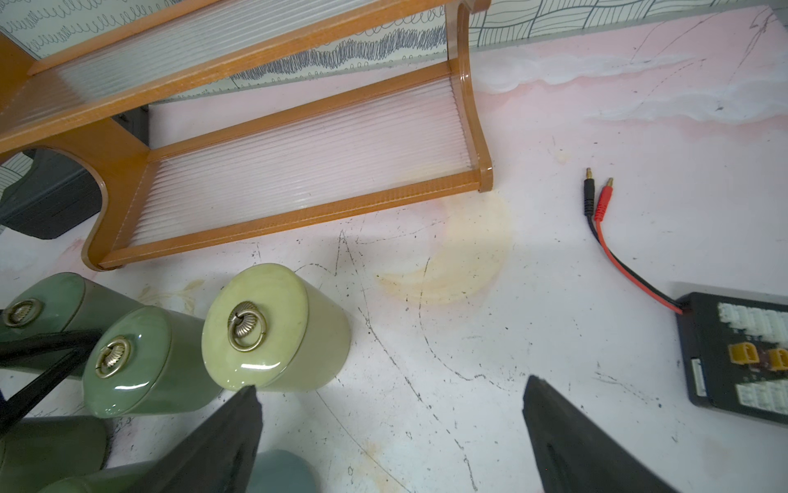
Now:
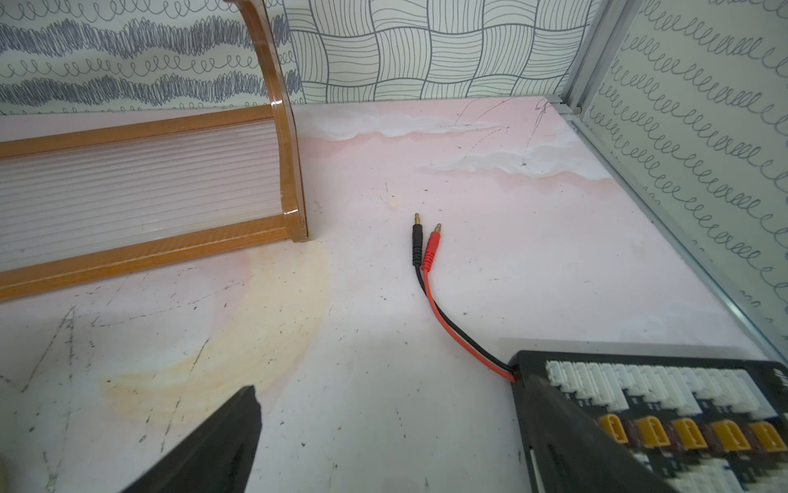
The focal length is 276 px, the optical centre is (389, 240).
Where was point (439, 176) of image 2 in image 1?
[610, 127]
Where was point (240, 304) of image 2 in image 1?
[445, 236]
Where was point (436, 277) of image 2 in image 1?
[607, 227]
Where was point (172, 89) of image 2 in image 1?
[347, 53]
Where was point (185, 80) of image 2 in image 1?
[358, 44]
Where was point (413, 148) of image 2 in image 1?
[581, 97]
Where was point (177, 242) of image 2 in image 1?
[403, 192]
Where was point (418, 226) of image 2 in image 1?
[590, 180]
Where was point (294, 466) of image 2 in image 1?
[502, 338]
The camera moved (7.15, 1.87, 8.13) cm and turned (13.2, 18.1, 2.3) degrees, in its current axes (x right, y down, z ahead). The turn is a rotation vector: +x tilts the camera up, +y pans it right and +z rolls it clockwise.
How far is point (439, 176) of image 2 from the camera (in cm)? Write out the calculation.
Match in image 1: (610, 127)
Lens distortion: small
Without the rotation = (610, 127) rotated by (-13.2, -18.1, -2.3) degrees = (482, 203)
Parallax in x = 482 - 439 = 43 px
Pixels from centre = 482 - 389 = 93 px
Depth = (focal length · move right - pixels from centre · move ahead) / parallax = (276 · 7.15 - 93 · 8.13) / 43 = (1973.4 - 756.09) / 43 = 1217.31 / 43 = 28.3 cm
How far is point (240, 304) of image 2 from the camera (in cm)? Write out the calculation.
Match in image 1: (445, 236)
Lens distortion: small
Without the rotation = (445, 236) rotated by (-13.2, -18.1, -2.3) degrees = (358, 300)
Parallax in x = 358 - 240 = 118 px
Pixels from centre = 358 - 389 = -31 px
Depth = (focal length · move right - pixels from centre · move ahead) / parallax = (276 · 7.15 - (-31) · 8.13) / 118 = (1973.4 - (-252.03)) / 118 = 2225.43 / 118 = 18.9 cm
